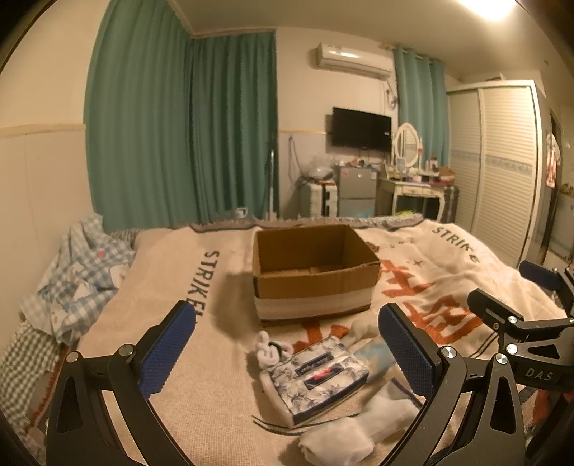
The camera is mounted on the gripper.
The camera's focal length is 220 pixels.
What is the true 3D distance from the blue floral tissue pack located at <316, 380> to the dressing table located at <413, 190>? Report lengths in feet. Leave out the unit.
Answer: 7.4
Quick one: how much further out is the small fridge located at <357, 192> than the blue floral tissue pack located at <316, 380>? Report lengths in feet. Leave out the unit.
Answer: 5.8
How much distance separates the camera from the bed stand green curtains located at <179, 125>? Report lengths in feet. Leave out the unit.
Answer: 5.5
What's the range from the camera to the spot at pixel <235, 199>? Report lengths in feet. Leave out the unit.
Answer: 7.6
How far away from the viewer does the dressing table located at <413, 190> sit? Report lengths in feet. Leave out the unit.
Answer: 6.4
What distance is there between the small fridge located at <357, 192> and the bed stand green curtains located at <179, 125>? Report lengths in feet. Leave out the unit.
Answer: 5.8
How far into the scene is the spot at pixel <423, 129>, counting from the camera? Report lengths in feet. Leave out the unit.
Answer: 6.7
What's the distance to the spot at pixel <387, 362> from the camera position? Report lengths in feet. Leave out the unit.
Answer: 0.8
